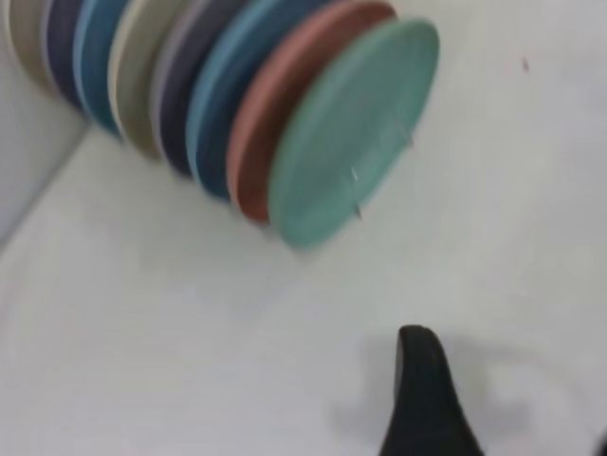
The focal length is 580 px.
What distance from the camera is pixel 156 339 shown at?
58.3cm

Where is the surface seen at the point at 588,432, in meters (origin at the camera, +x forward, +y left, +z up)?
(0.490, -0.233, -0.165)

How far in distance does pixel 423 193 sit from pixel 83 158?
1.188 ft

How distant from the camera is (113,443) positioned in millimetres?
576

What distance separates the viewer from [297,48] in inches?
14.02

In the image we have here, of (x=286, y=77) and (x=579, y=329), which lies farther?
(x=579, y=329)

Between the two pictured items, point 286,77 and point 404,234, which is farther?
point 404,234

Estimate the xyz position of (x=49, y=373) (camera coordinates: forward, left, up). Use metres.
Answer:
(0.602, 0.267, -0.142)

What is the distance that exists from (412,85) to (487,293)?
0.20 m

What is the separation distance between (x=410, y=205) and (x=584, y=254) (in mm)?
156

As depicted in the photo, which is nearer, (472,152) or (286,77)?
(286,77)

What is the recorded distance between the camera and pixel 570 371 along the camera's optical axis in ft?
1.64

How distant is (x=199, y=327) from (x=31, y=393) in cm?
19.2

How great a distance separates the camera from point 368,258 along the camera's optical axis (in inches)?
21.64

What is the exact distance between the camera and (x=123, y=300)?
1.956 ft

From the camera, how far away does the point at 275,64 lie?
356 millimetres

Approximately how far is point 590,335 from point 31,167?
0.56m

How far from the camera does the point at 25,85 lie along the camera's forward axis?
545 millimetres

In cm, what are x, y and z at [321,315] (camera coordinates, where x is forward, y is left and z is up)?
(55.1, -1.1, -7.7)

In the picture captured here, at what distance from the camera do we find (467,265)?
53.0 cm

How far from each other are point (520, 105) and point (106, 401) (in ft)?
1.61
